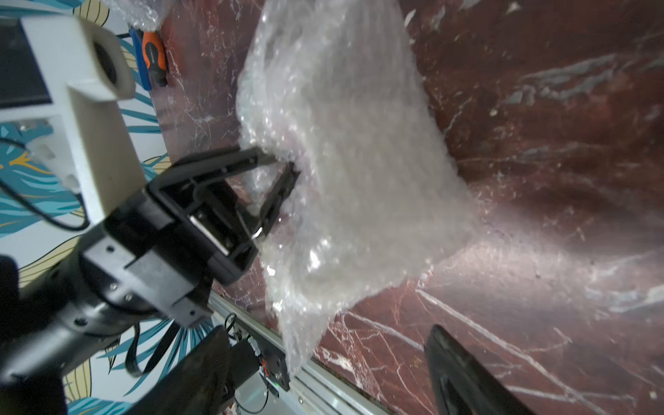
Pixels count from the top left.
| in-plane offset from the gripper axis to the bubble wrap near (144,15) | Left: 216 millimeters / up: 151 millimeters |
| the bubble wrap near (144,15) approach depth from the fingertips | 271 millimeters |
